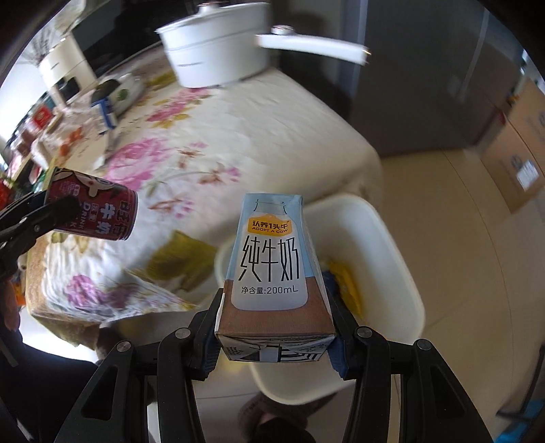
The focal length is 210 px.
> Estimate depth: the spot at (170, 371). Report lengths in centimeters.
5.4 cm
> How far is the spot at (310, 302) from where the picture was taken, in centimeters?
8.5 cm
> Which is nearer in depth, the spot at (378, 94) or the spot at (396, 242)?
The spot at (378, 94)
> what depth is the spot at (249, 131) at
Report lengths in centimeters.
26.9 cm
